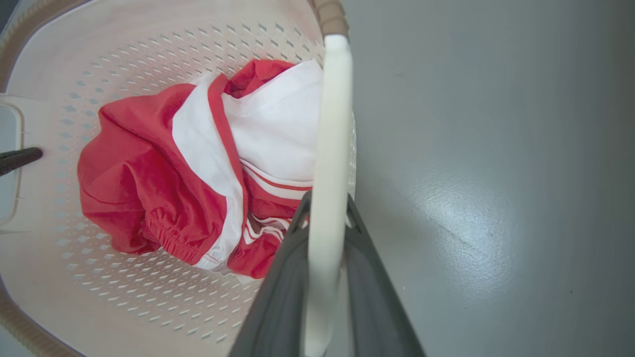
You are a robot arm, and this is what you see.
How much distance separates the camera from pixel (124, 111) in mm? 195
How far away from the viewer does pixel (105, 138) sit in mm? 197
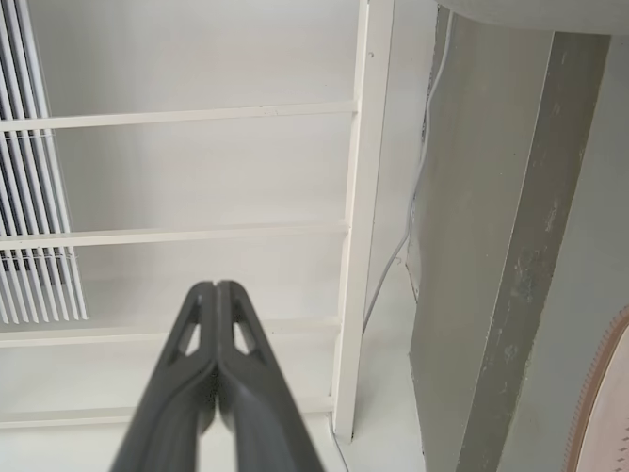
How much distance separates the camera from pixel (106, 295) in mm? 1019
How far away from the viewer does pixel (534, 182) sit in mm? 704
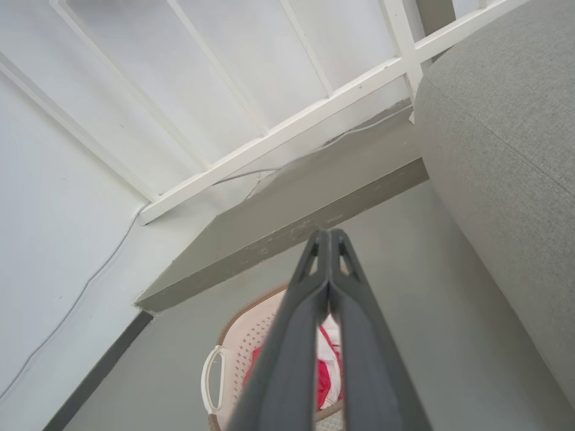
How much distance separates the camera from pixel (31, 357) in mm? 805
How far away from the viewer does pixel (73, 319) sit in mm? 856
